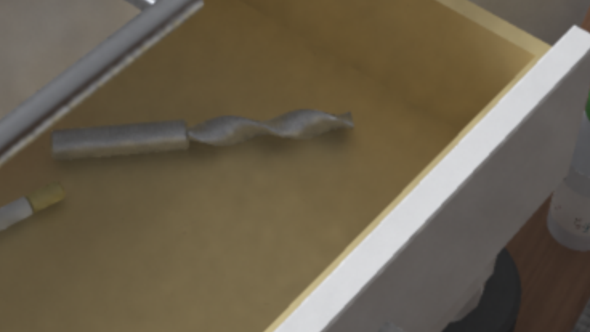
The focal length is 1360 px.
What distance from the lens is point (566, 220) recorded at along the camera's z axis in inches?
34.22

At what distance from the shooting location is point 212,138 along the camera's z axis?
55.3cm

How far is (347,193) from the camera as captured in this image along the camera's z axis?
54.6 cm

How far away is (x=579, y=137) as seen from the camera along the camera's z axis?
2.691ft

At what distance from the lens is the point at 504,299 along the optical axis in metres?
0.82

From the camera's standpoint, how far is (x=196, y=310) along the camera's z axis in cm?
51.0

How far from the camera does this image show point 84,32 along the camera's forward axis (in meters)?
0.45

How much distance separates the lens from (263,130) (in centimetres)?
55.4

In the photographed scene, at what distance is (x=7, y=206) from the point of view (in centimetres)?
53.1
